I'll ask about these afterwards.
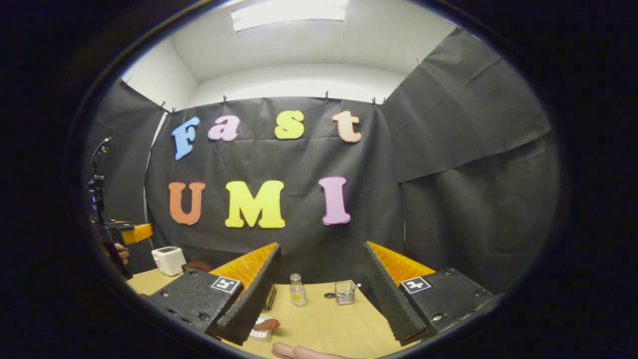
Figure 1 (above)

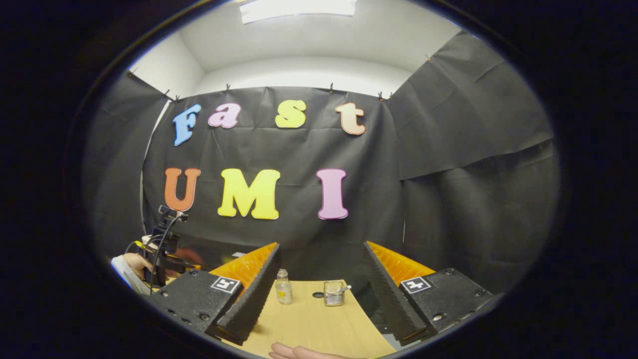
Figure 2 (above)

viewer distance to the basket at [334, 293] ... 0.47 metres
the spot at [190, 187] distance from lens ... 0.73 metres
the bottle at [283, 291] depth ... 0.43 metres
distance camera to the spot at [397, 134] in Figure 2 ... 0.94 metres
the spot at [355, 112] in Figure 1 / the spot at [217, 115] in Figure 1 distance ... 1.06 metres
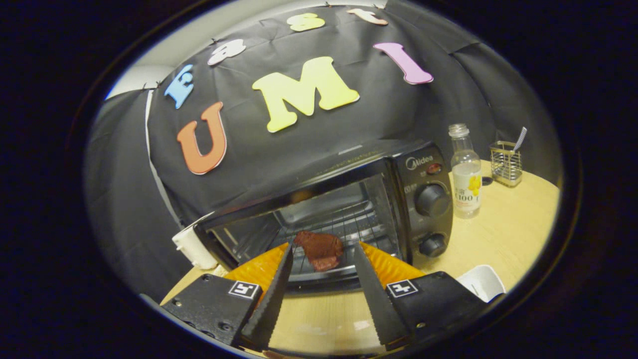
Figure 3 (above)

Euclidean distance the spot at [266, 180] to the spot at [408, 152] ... 0.51 metres
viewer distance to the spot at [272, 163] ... 0.55 metres
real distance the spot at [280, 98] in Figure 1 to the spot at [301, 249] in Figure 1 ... 1.18 metres
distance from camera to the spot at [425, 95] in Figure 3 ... 0.43 metres
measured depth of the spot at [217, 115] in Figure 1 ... 0.92 metres
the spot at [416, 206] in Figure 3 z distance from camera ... 0.14 metres
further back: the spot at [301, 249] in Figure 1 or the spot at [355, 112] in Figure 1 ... the spot at [355, 112] in Figure 1
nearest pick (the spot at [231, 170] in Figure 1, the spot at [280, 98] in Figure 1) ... the spot at [231, 170] in Figure 1
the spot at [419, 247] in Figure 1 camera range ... 0.69 metres
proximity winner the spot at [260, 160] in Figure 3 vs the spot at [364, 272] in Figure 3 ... the spot at [364, 272] in Figure 3
